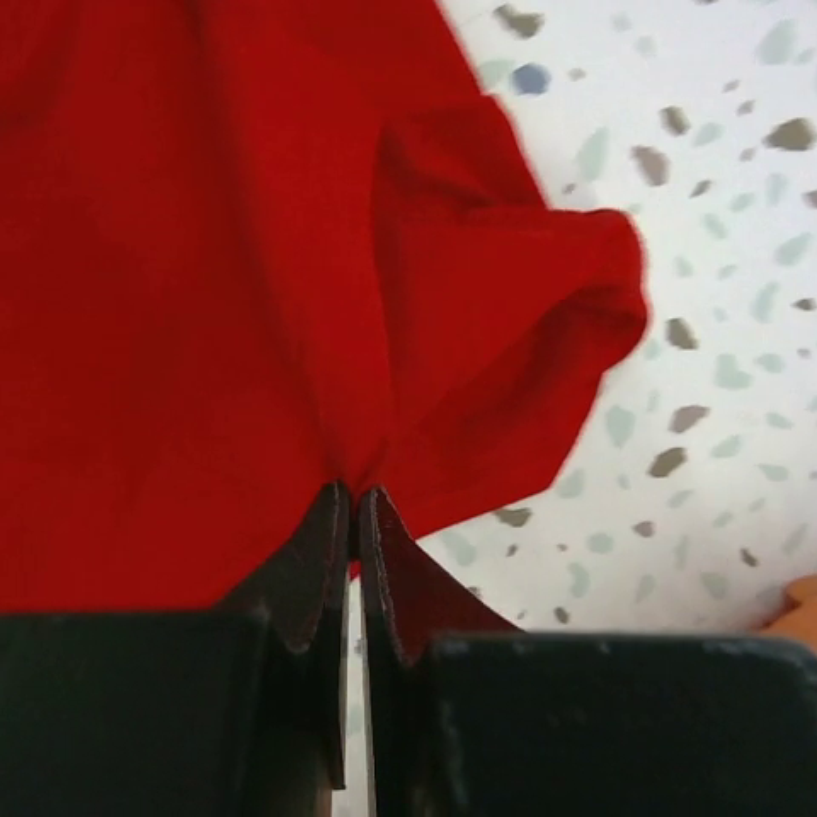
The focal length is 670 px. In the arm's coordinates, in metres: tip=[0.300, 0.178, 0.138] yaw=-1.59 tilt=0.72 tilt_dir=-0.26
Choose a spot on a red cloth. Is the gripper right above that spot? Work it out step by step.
Red cloth: pixel (160, 264)
Going straight down, the gripper lands at: (294, 408)
Offset right in the image: about -0.050 m
Offset up in the image: about 0.057 m
Image right, in the arm's axes = (cos(yaw), sin(yaw)) = (cos(-1.59), sin(-1.59)) = (-0.019, -1.000)
Image up, in the arm's axes = (-sin(yaw), cos(yaw)) = (1.000, -0.019)
Move = offset right * image right + offset up * image up = -0.050 * (-0.019, -1.000) + 0.057 * (1.000, -0.019) = (0.058, 0.049) m
New position = tip + move = (0.300, 0.178) + (0.058, 0.049) = (0.358, 0.227) m
Distance to move = sqrt(0.058^2 + 0.049^2) = 0.076 m
Lined up (within 0.02 m)? 0.076 >= 0.02, so no
